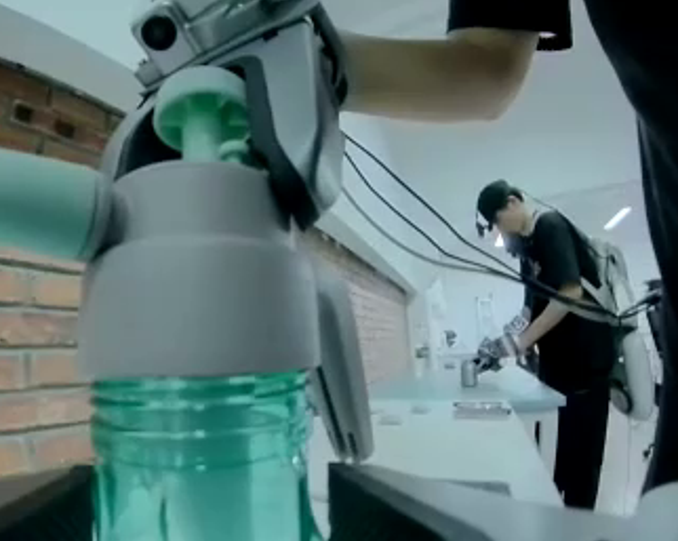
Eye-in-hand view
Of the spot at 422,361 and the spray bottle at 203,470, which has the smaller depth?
spray bottle at 203,470
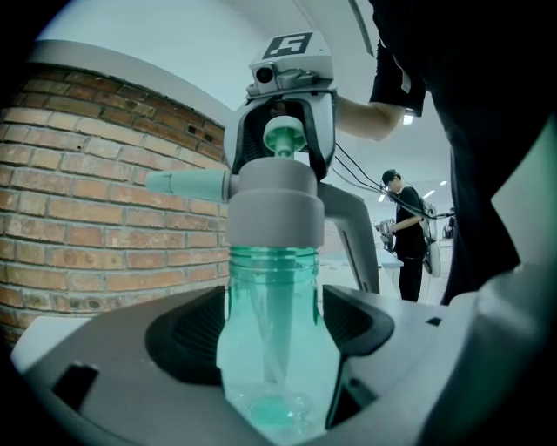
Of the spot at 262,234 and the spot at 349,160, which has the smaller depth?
spot at 262,234
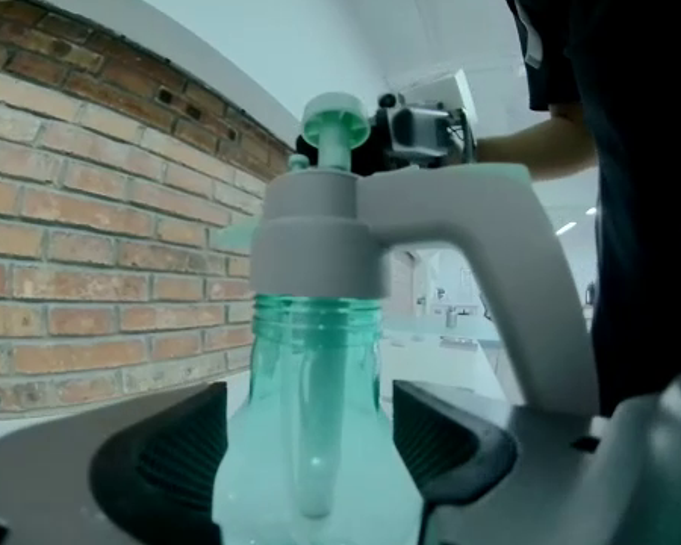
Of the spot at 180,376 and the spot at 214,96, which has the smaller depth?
spot at 180,376
